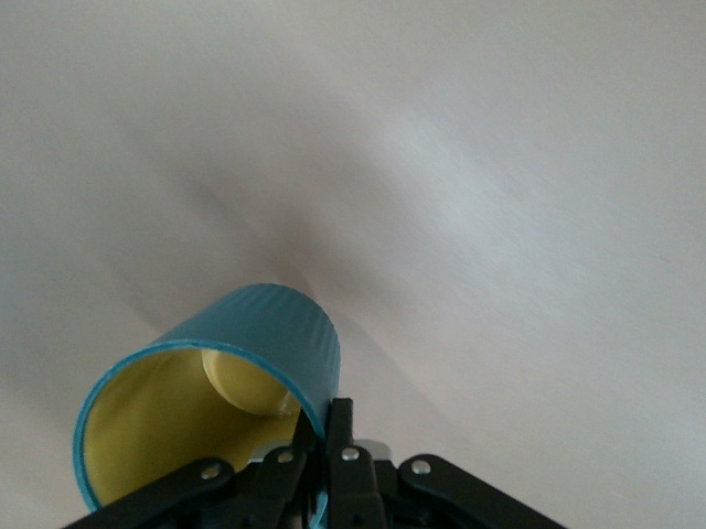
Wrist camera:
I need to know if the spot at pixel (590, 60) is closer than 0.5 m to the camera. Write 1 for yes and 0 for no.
1
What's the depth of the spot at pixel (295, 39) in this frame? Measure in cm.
22.5 cm
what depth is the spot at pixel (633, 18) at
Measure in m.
0.214 m
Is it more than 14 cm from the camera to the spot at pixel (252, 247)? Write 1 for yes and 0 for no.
1
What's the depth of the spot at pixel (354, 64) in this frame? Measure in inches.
8.9 in
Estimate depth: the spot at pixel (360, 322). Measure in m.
0.257 m
